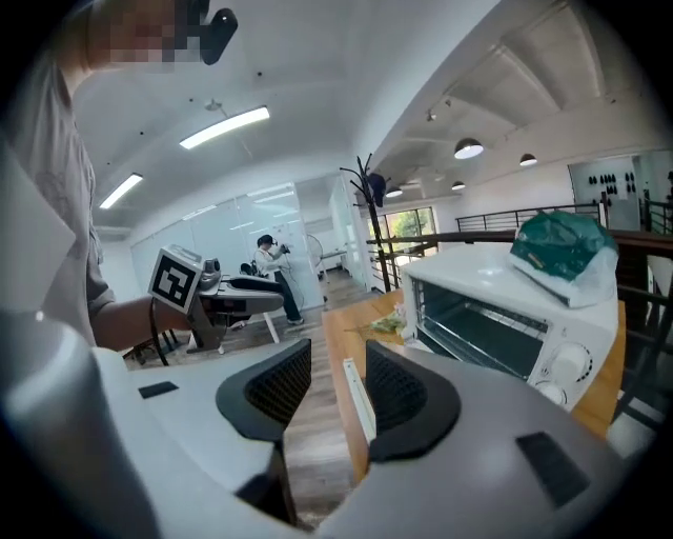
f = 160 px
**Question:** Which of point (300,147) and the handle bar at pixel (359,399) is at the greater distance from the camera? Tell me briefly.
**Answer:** Point (300,147) is the farther one.

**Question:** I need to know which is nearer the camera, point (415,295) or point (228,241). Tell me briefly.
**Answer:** Point (415,295), it seems.

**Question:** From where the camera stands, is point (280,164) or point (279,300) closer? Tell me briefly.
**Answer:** Point (279,300).

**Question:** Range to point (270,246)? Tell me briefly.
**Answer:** 2.27 meters from the camera.

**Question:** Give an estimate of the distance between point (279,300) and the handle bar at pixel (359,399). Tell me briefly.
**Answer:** Looks like 0.26 meters.

